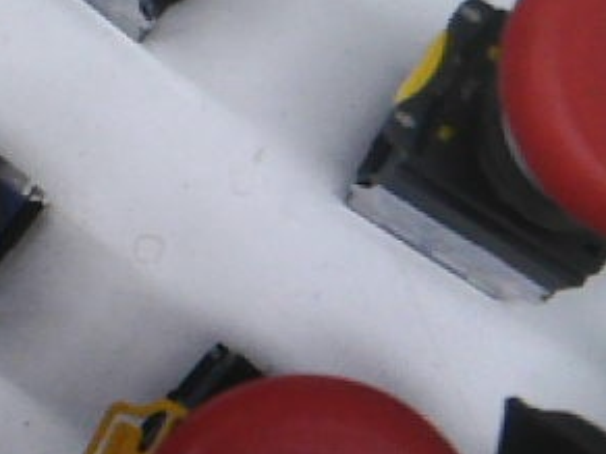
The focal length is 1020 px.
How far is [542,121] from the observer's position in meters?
0.11

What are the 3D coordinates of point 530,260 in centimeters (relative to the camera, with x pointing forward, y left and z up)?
(15.5, -3.3, -0.5)

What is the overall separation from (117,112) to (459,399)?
0.259 feet

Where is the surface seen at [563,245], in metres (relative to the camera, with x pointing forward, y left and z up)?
(0.149, -0.036, -0.003)

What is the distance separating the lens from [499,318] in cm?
18.7

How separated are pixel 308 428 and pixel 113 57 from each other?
99mm

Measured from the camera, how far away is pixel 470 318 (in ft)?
0.61

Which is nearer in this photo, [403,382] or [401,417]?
[401,417]

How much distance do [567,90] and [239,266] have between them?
0.08 metres

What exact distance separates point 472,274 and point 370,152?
29mm

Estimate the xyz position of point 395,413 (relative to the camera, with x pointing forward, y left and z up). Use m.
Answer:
(0.107, -0.009, -0.019)

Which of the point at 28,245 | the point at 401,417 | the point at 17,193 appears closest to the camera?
the point at 401,417

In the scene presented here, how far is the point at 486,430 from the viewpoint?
0.18 meters

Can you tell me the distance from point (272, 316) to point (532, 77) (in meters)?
0.08

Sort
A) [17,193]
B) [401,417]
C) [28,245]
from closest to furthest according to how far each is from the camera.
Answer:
[401,417] → [17,193] → [28,245]

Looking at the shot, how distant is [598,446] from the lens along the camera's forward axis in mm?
101

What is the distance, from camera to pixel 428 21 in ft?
0.63

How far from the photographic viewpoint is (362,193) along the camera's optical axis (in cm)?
17.2

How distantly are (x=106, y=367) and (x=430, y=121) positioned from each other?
0.07 meters

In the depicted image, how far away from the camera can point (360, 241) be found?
0.18 metres

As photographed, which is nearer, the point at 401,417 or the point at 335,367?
the point at 401,417

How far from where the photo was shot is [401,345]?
0.602 feet

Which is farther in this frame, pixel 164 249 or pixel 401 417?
pixel 164 249
